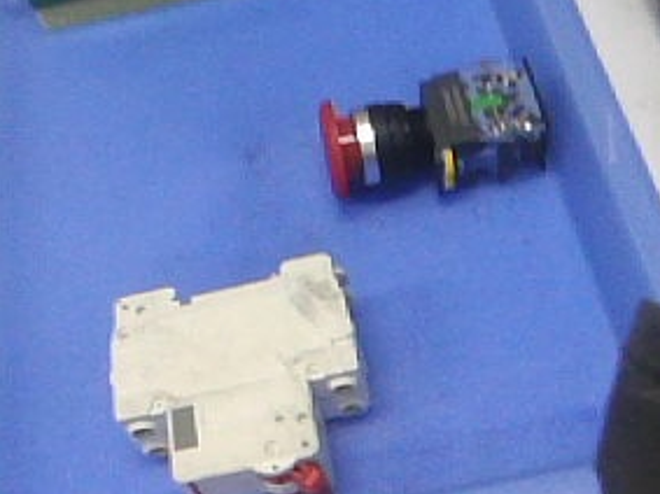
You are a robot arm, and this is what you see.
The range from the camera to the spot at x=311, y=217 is 0.42 m.
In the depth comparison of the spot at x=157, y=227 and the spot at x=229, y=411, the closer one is the spot at x=229, y=411.
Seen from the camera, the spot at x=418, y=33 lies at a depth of 0.45 m.
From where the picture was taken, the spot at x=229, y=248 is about 0.42 m away.
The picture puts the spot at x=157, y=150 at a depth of 0.45 m.
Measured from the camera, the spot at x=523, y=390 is 0.37 m away.
